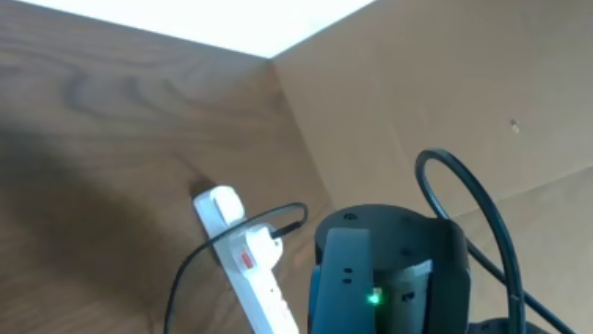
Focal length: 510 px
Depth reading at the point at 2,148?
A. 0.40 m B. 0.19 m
A.
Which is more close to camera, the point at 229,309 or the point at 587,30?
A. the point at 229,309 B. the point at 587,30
A.
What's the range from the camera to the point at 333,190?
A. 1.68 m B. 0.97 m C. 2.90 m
B.
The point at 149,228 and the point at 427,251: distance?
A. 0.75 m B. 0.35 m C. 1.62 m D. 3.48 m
B.
